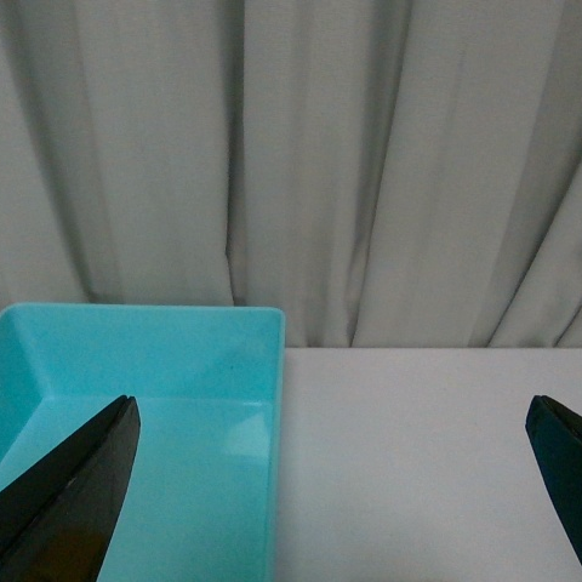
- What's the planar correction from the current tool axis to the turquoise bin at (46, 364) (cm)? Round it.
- left 23 centimeters / down 21 centimeters
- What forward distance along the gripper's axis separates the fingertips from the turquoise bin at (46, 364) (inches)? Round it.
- around 11 inches
